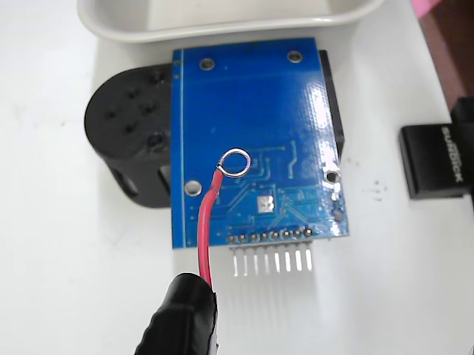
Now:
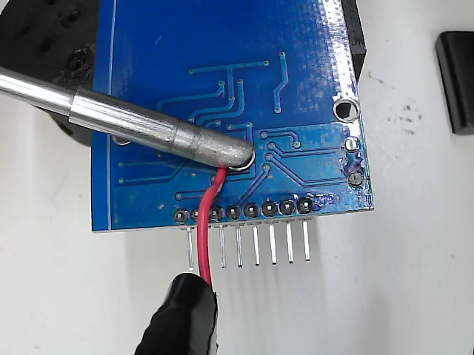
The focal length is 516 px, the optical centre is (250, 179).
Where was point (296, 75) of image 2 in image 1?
[301, 155]
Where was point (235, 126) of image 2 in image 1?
[264, 186]
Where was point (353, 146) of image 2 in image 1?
[337, 198]
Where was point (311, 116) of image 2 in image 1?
[310, 180]
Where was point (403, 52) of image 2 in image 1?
[374, 142]
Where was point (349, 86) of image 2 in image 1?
[334, 162]
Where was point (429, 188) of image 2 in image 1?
[392, 237]
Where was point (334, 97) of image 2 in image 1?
[324, 169]
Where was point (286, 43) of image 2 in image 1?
[295, 135]
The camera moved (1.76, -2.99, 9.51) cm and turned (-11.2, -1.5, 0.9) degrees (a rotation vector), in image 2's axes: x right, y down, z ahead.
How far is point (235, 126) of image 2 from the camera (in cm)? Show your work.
Match in image 1: (264, 186)
Lens distortion: small
Without the rotation = (264, 186) rotated by (11.2, 1.5, -0.9) degrees = (277, 84)
Disparity in x = 277 - 235 = 42 px
Pixels from centre = 277 - 250 = 27 px
Depth = (focal length × move right - pixels from centre × move ahead) / disparity = (516 × 1.76 - 27 × 9.51) / 42 = (908.16 - 256.77) / 42 = 651.39 / 42 = 15.5 cm
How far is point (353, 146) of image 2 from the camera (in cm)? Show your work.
Match in image 1: (337, 198)
Lens distortion: small
Without the rotation = (337, 198) rotated by (11.2, 1.5, -0.9) degrees = (352, 95)
Disparity in y = 95 - 146 = -51 px
Pixels from centre = 95 - 179 = -84 px
Depth = (focal length × move down - pixels from centre × move ahead) / disparity = (516 × (-2.99) - (-84) × 9.51) / (-51) = (-1542.84 - (-798.84)) / (-51) = -744 / (-51) = 14.6 cm
